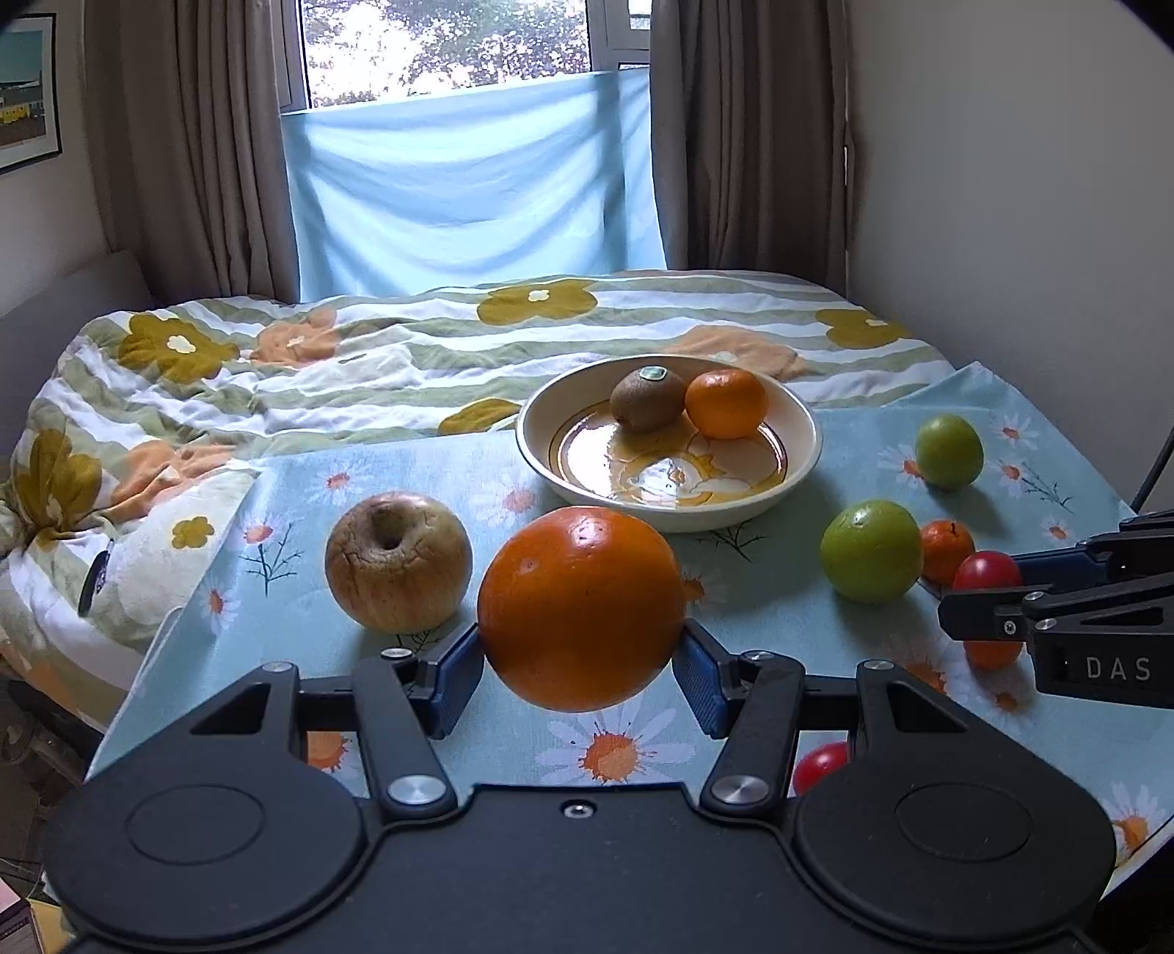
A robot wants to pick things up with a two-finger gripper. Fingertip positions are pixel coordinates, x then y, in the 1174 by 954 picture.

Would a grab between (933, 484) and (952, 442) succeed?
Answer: Yes

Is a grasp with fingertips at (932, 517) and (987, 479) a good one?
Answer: No

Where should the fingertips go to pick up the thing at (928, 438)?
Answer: [[898, 441], [993, 477]]

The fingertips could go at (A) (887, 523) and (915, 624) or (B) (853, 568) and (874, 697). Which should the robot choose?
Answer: A

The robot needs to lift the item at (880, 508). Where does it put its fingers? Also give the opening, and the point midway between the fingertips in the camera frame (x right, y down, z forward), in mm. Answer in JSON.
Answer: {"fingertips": [[806, 562], [925, 578]], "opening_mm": 69, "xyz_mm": [150, 32, 256]}

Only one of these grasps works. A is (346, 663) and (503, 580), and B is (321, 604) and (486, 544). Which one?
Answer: B

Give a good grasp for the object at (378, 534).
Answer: [[320, 604], [485, 538]]

